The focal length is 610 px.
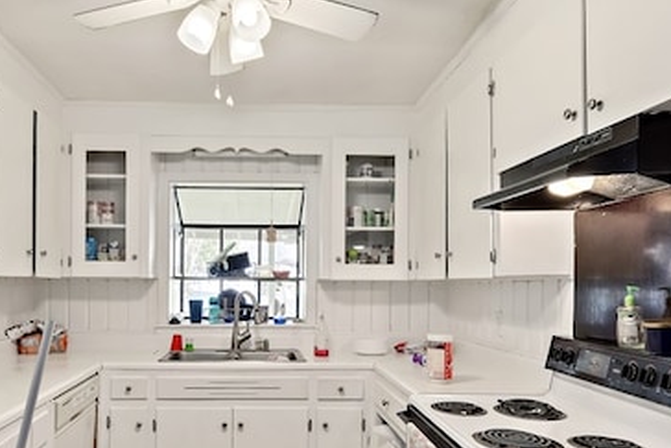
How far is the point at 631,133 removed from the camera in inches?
54.8

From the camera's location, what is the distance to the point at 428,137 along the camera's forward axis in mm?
3333

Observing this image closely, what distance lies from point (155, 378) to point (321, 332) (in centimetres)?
111

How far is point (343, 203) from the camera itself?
11.8 feet

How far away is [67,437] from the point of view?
2438 mm

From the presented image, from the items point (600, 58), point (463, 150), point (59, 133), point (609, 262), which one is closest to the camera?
point (600, 58)

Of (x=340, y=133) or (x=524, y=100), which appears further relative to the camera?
(x=340, y=133)

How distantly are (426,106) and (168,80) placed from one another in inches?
56.4

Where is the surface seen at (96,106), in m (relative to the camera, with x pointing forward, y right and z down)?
(3.44, -1.40, -0.69)

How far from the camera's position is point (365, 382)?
3.18m

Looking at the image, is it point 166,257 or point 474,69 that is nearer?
point 474,69

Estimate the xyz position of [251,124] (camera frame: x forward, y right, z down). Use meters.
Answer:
(3.62, -0.51, -0.59)

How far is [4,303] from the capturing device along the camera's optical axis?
290 centimetres

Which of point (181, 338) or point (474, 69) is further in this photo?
point (181, 338)

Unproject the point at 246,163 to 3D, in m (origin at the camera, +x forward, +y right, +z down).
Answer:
(3.79, -0.57, -0.38)

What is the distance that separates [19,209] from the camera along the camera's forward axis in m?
2.52

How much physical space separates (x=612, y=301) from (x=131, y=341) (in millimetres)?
2606

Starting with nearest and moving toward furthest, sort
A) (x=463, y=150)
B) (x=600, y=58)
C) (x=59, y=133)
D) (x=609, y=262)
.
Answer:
(x=600, y=58) → (x=609, y=262) → (x=463, y=150) → (x=59, y=133)

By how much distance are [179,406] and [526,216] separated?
189 centimetres

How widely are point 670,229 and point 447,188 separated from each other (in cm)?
130

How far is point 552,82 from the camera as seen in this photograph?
6.25 ft

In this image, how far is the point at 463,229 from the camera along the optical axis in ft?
9.03

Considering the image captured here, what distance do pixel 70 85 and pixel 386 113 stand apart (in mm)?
1821
